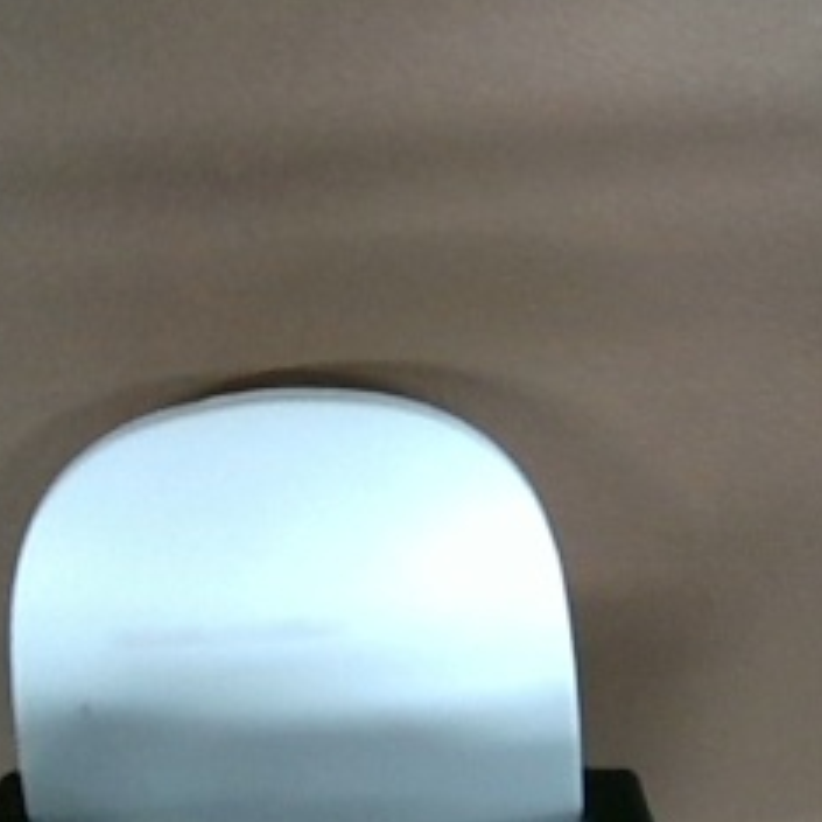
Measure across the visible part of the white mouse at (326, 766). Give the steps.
Real size ≈ 5.9 cm
Edge pixels: (22, 766), (578, 766)
Size in the image = 578 - 22 = 556 px
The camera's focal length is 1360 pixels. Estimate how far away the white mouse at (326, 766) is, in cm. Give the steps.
Distance = focal length * real size / size in the image = 1360 * 5.9 / 556 = 14.4 cm
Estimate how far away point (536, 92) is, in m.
0.133
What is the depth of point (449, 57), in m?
0.131
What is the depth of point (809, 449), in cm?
15.0
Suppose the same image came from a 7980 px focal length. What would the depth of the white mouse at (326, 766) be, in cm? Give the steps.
Distance = focal length * real size / size in the image = 7980 * 5.9 / 556 = 84.7 cm
